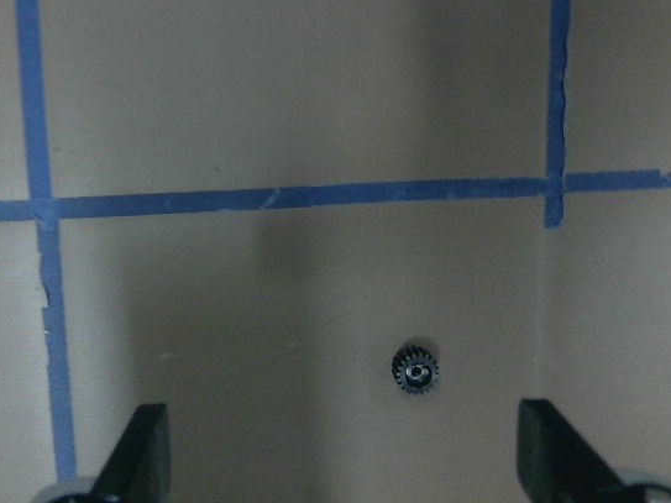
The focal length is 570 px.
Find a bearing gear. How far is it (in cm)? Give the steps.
Position in the image: (417, 372)
Endpoints: (415, 346), (415, 393)
Size in pixels = 393 - 346 = 47 px
Physical size: about 2.4 cm
Depth = focal length * physical size / size in pixels = 570 * 2.4 / 47 = 29.1 cm
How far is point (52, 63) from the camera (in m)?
0.255
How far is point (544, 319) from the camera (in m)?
0.289
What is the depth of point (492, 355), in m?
0.290
